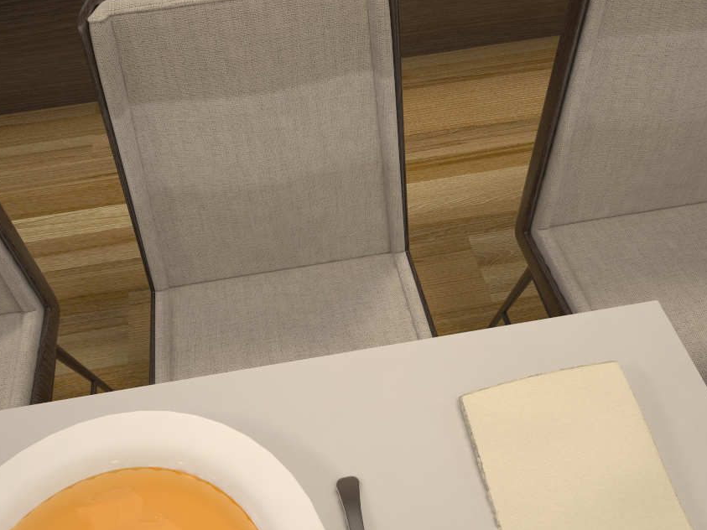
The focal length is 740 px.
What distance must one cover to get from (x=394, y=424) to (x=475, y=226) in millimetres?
1189

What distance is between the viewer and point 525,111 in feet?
6.70

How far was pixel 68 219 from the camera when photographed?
1834 mm

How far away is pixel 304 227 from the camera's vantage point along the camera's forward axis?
1.07 meters

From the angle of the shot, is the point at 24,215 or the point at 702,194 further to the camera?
the point at 24,215

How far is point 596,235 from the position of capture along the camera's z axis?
1166 millimetres

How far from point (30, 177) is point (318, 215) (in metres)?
1.20

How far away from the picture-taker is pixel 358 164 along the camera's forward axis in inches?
40.2

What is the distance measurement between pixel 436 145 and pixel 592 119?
94cm

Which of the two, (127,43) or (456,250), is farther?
(456,250)

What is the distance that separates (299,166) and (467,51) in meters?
1.39

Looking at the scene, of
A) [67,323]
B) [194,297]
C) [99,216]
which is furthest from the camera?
[99,216]

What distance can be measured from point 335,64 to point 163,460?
0.52 meters

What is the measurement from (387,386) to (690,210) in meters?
0.75

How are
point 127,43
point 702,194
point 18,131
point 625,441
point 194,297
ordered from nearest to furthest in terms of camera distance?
point 625,441
point 127,43
point 194,297
point 702,194
point 18,131

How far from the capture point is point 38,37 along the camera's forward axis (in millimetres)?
1926

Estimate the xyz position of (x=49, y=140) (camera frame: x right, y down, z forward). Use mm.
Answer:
(-845, -346, 2020)

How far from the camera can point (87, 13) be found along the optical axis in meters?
0.80

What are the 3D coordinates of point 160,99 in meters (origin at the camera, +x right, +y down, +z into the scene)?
(-0.24, -0.20, 0.89)

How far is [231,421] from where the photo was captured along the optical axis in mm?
653

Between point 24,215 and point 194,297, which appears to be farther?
point 24,215

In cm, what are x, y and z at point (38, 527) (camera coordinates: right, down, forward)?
(-24, 20, 58)

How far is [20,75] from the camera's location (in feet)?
6.58
